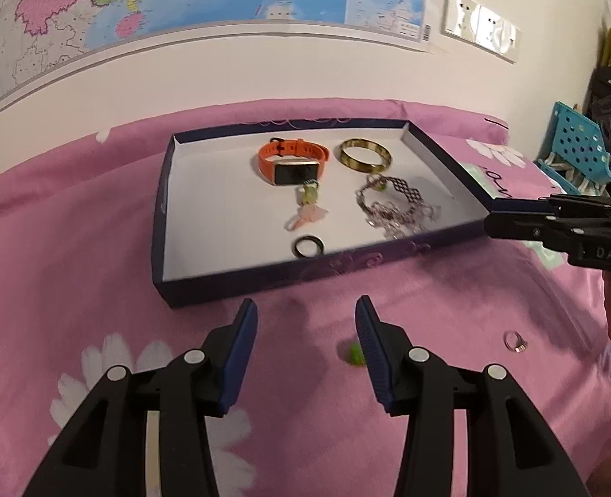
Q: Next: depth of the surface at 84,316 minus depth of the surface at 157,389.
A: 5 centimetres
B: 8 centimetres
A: B
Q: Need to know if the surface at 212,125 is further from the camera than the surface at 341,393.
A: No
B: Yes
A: B
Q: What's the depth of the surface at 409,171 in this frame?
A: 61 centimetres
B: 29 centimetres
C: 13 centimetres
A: B
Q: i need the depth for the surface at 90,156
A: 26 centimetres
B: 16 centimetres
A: A
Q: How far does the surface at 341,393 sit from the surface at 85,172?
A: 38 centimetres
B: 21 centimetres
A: A
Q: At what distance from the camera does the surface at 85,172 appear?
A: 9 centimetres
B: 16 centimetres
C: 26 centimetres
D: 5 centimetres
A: C
